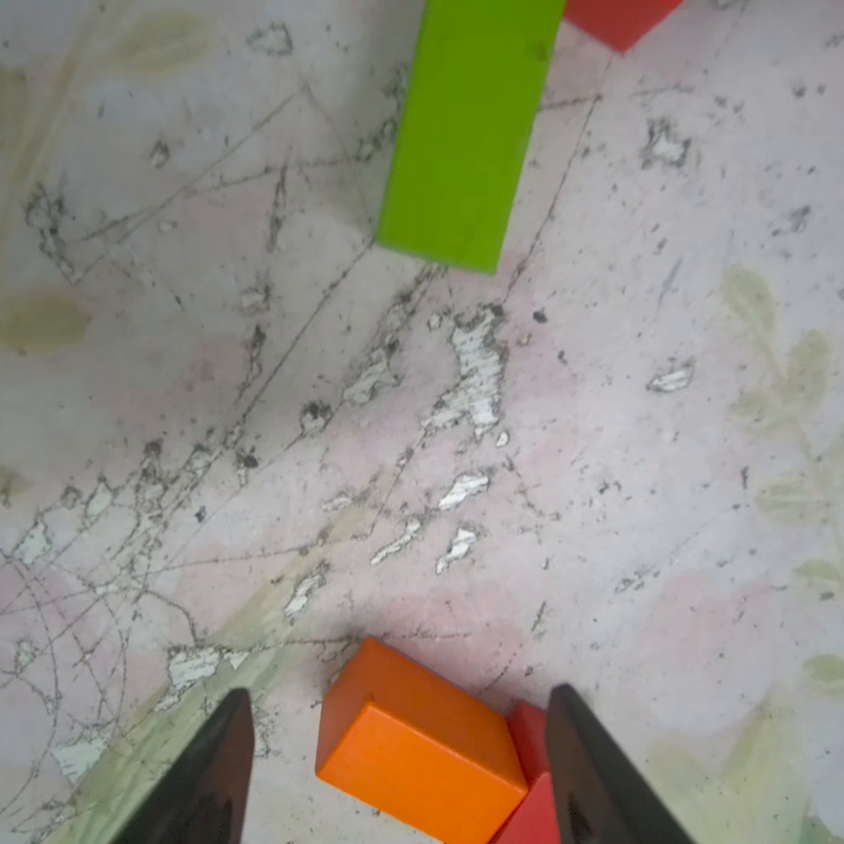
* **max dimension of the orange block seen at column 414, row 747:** 3 inches
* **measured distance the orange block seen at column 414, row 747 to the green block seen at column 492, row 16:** 7 inches
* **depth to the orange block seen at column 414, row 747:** 6 inches
